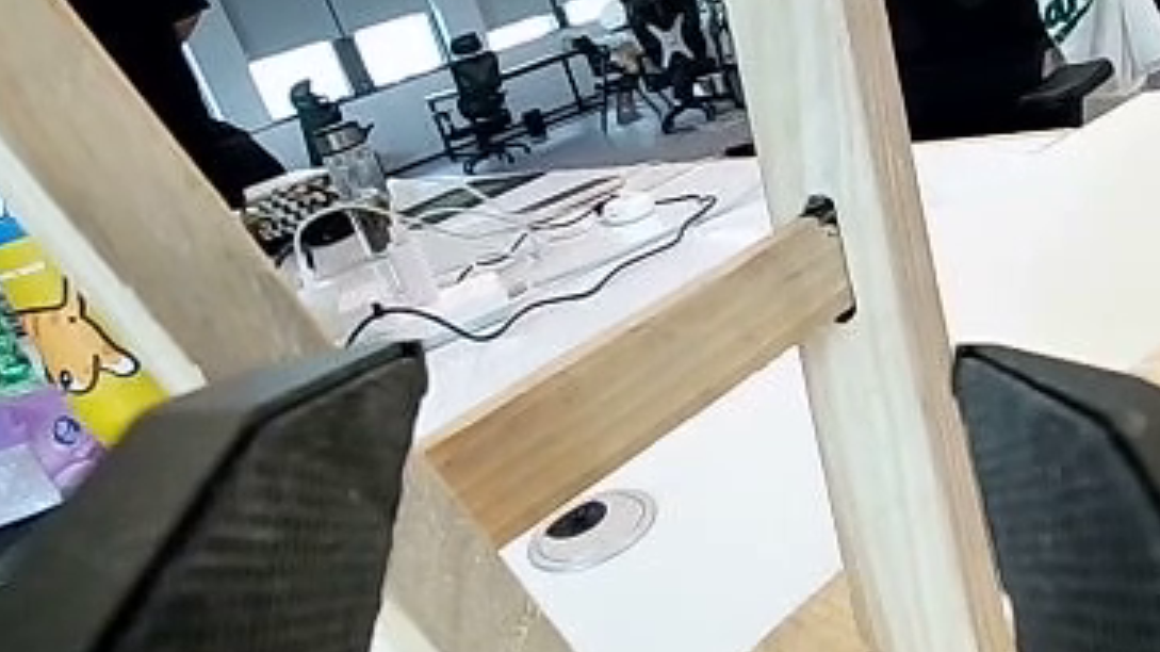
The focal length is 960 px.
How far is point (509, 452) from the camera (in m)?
0.176
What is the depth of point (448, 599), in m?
0.154
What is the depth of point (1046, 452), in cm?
7.8
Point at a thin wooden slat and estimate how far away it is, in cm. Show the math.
Position in the image: (595, 410)
Edge pixels: (622, 328), (682, 423)
Apparent size = √((682 − 622)² + (423 − 328)²) = 112 px
Real size ≈ 2.3 cm
Distance from the camera = focal length × real size ÷ apparent size = 960 × 2.3 ÷ 112 = 19.7 cm
